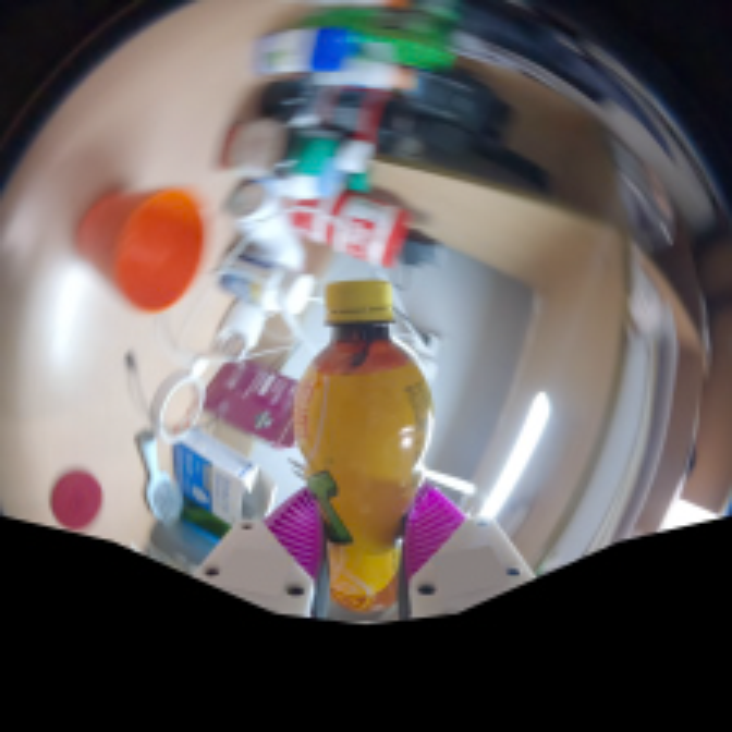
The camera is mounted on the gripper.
[INFO] measured distance the point at (236,249) to the point at (488,263) (centimetres): 41.0
[INFO] measured depth of the point at (524,266) (centimetres): 40.9
[INFO] depth gap the point at (517,246) vs the point at (236,249) (centimetres): 5.7
[INFO] the point at (259,511) distance from viewpoint (centimetres): 34.1
[INFO] which farther the point at (138,475) or the point at (197,521): point at (197,521)
